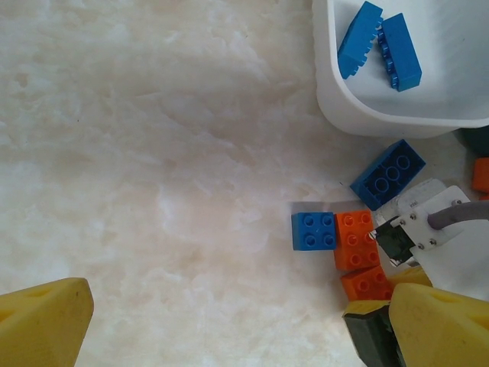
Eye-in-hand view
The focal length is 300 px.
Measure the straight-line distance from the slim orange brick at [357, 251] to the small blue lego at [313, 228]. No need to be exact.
Approx. 42mm
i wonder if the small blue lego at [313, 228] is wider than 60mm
No
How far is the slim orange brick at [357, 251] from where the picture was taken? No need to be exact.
Approx. 251mm
